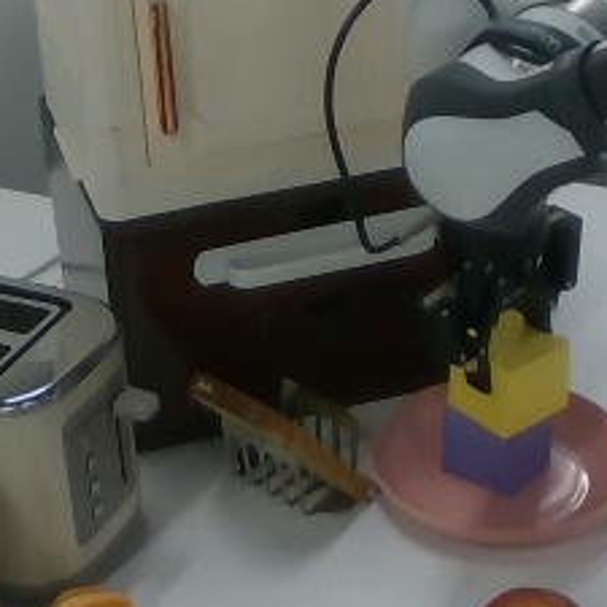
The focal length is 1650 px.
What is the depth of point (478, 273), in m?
1.12
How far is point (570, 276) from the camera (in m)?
1.18
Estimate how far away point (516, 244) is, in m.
1.09
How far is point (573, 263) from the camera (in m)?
1.18
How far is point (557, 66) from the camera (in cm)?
85.4
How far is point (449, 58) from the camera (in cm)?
100.1
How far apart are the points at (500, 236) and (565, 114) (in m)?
0.24
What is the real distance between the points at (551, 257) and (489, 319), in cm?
8.7
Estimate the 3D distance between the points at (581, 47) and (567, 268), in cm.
28.5
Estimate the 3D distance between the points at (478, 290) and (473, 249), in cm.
4.0
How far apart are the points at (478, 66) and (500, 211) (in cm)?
8.2
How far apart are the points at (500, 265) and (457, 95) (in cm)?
25.6
